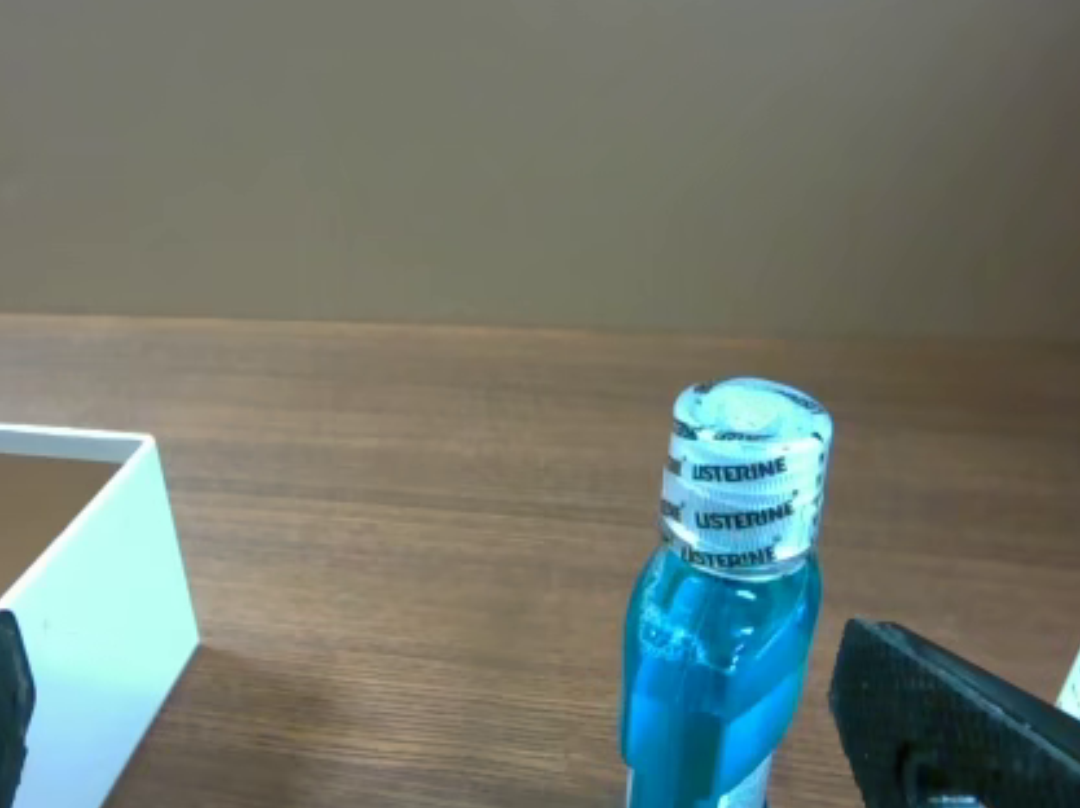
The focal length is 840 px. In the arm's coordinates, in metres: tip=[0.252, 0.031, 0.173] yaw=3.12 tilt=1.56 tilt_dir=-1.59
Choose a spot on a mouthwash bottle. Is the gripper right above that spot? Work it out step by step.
Mouthwash bottle: at (700, 659)
Going straight down, the gripper lands: below the picture
Gap right in the picture ≈ 0.047 m
Gap up in the picture ≈ 0.052 m
Picture right, in the arm's axes = (cos(yaw), sin(yaw)) = (cos(3.12), sin(3.12)) = (-1.000, 0.022)
Picture up, in the arm's axes = (-sin(yaw), cos(yaw)) = (-0.022, -1.000)
Move = gap right × picture right + gap up × picture up = 0.047 × (-1.000, 0.022) + 0.052 × (-0.022, -1.000) = (-0.048, -0.051) m
Goal = tip + move = (0.252, 0.031) + (-0.048, -0.051) = (0.204, -0.020) m
Distance to move = √((-0.048)² + (-0.051)²) = 0.070 m
Lined up (within 0.02 m)? 0.070 ≥ 0.02, so no
